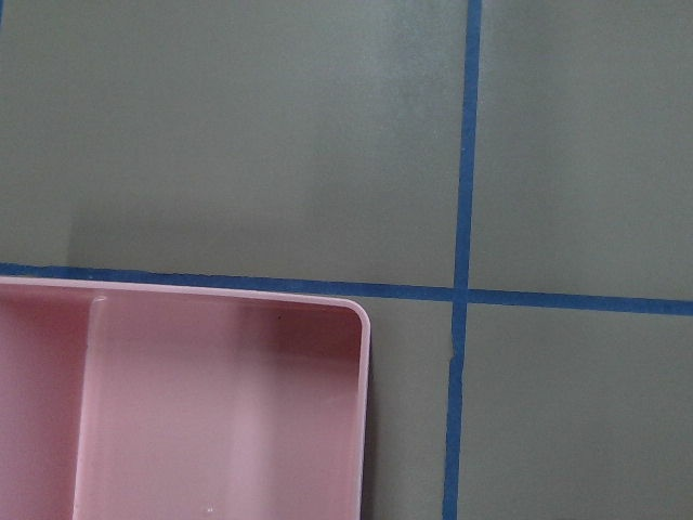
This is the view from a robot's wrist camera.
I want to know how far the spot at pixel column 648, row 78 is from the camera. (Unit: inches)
Estimated at 14.0 inches.
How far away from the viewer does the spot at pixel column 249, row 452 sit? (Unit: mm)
That's 373 millimeters.
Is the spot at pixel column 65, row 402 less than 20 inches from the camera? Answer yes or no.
yes
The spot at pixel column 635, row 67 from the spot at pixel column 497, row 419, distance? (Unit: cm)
About 27.0 centimeters, straight-line.
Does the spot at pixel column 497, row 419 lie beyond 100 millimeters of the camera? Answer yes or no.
yes
